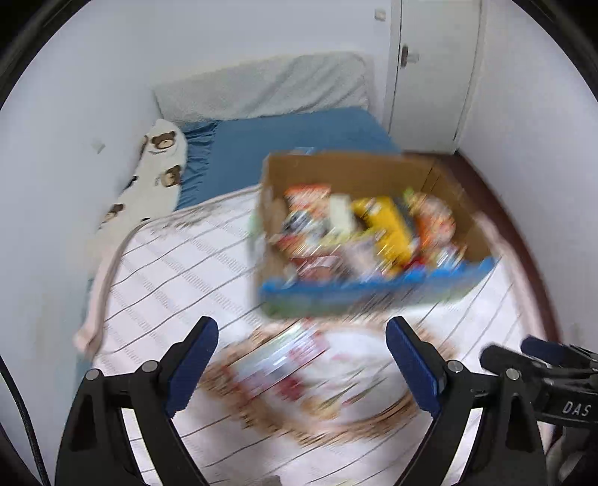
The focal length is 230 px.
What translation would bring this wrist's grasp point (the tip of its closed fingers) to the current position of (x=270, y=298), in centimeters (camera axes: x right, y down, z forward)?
(-3.7, 1.2, 12.1)

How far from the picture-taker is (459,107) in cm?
141.0

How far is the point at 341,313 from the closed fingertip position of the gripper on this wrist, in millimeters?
191

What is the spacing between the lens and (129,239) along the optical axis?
0.372 m

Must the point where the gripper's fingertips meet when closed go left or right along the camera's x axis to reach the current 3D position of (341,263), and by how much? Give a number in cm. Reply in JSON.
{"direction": "right", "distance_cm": 5.2}

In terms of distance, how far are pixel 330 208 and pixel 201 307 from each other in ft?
0.859

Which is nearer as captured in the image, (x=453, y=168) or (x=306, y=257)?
(x=306, y=257)

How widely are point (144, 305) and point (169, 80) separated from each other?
1.551 meters

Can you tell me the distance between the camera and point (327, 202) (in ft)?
1.299

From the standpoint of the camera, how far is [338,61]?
1.087 m

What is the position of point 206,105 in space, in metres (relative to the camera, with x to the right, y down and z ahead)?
(-0.645, -0.995, 1.197)

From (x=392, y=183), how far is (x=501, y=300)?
32.3 centimetres

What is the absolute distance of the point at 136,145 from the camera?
975 mm

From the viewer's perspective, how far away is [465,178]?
1.637 m

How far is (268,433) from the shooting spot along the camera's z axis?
24.3cm

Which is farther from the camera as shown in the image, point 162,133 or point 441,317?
point 162,133

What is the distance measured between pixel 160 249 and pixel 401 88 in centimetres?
187.8

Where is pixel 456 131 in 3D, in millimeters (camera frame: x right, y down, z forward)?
(1462, -1197, 1638)

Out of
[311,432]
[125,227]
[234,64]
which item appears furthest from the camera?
[234,64]

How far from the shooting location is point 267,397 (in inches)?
10.43

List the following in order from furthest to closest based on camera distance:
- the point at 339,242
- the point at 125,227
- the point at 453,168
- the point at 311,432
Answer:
1. the point at 453,168
2. the point at 125,227
3. the point at 339,242
4. the point at 311,432

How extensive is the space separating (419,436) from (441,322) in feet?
0.609

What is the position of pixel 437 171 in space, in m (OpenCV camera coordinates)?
(0.252, -0.161, 0.366)

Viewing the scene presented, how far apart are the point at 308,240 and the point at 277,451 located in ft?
1.047

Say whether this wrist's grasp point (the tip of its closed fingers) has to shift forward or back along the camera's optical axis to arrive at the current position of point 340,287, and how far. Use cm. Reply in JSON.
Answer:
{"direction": "forward", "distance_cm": 11.3}

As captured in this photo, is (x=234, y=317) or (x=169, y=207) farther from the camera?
(x=169, y=207)

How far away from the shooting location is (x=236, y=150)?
1119 mm
